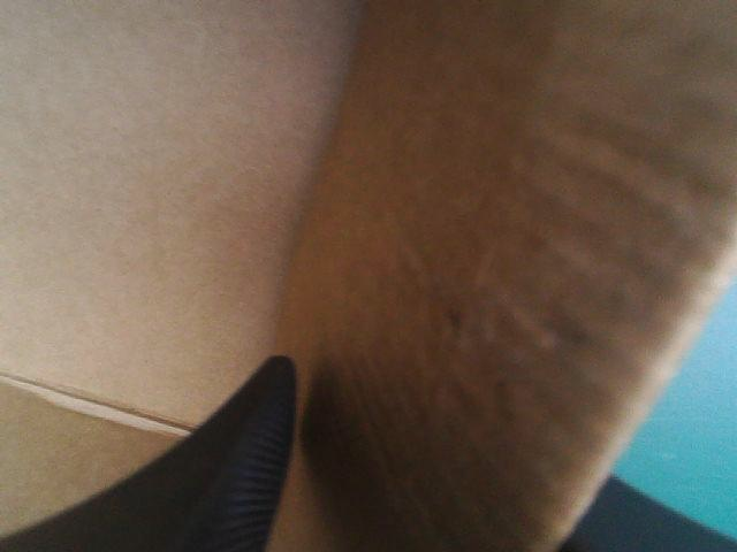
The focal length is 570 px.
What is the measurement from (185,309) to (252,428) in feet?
0.356

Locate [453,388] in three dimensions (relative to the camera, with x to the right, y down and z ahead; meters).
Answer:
(0.013, 0.020, 0.083)

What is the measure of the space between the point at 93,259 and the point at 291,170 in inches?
2.82

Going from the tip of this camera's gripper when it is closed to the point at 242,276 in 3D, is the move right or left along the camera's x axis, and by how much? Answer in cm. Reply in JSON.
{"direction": "left", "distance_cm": 4.2}

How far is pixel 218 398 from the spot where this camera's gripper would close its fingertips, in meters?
0.092

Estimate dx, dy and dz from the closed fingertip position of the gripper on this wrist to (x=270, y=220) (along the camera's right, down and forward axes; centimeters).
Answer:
(-3.2, -4.1, 5.7)

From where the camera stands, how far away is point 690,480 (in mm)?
196

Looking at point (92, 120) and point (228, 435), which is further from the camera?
point (92, 120)

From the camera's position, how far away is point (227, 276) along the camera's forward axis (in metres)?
0.185

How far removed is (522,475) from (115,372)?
0.159 meters

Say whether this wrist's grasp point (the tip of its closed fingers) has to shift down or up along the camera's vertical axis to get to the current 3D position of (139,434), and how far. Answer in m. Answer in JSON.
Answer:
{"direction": "down", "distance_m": 0.032}

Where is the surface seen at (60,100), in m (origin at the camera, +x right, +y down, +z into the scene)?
(-0.092, -0.045, 0.173)

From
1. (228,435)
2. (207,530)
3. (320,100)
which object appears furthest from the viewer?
(320,100)

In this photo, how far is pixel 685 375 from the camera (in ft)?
0.617

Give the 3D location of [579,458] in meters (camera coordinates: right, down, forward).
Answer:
(0.029, 0.028, 0.077)

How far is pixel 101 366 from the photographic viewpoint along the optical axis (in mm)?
195

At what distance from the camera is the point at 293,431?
0.396 ft

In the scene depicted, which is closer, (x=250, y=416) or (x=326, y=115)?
(x=250, y=416)

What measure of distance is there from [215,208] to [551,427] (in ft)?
0.426

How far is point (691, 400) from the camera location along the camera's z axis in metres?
0.190

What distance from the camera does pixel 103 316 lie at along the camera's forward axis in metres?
0.191

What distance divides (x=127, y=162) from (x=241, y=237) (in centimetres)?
4.1

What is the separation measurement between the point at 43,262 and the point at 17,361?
1.48 inches

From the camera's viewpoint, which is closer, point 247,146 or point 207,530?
point 207,530

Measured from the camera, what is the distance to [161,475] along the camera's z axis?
0.075 meters

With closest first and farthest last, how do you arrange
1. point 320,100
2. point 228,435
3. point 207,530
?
point 207,530
point 228,435
point 320,100

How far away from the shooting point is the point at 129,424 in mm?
199
